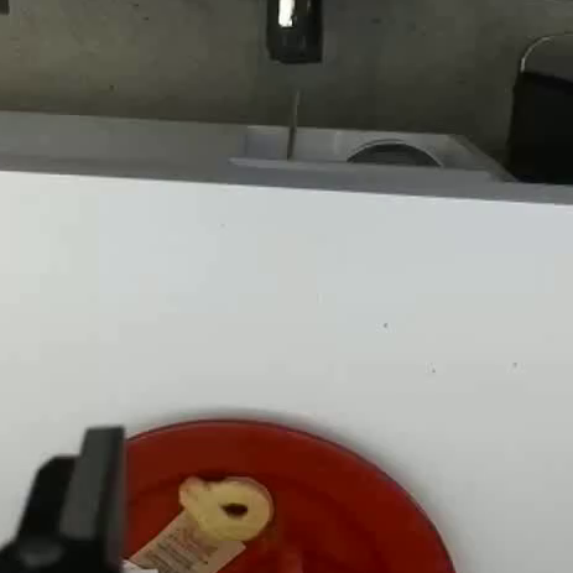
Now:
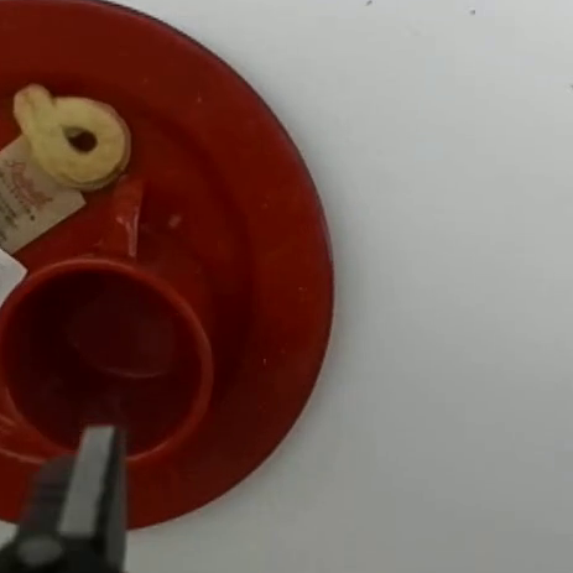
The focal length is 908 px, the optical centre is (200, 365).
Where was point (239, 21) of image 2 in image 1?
[339, 404]
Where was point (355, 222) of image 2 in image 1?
[460, 523]
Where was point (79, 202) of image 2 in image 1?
[240, 547]
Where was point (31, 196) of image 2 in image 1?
[201, 548]
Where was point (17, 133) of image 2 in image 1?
[182, 510]
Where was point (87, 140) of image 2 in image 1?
[239, 509]
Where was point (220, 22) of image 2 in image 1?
[325, 408]
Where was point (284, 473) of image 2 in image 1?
out of view
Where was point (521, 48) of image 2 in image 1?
[562, 386]
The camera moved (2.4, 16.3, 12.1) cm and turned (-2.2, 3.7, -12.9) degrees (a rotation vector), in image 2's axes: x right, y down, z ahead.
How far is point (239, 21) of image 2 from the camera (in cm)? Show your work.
Same point in image 1: (339, 404)
Lens distortion: small
With the camera's turn undone = (339, 404) rotated by (2.2, -3.7, 12.9) degrees = (272, 392)
Parallax in y = 392 - 21 = 371 px
Pixels from centre = 392 - 365 = 27 px
Depth = (focal length * move down - pixels from centre * move ahead) / parallax = (908 * 16.3 - 27 * 12.1) / 371 = (14800.4 - 326.7) / 371 = 14473.7 / 371 = 39.0 cm
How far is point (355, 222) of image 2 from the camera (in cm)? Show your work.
Same point in image 1: (460, 523)
Lens distortion: small
With the camera's turn undone = (460, 523) rotated by (2.2, -3.7, 12.9) degrees = (360, 532)
Parallax in y = 532 - 222 = 310 px
Pixels from centre = 532 - 365 = 167 px
Depth = (focal length * move down - pixels from centre * move ahead) / parallax = (908 * 16.3 - 167 * 12.1) / 310 = (14800.4 - 2020.7) / 310 = 12779.7 / 310 = 41.2 cm
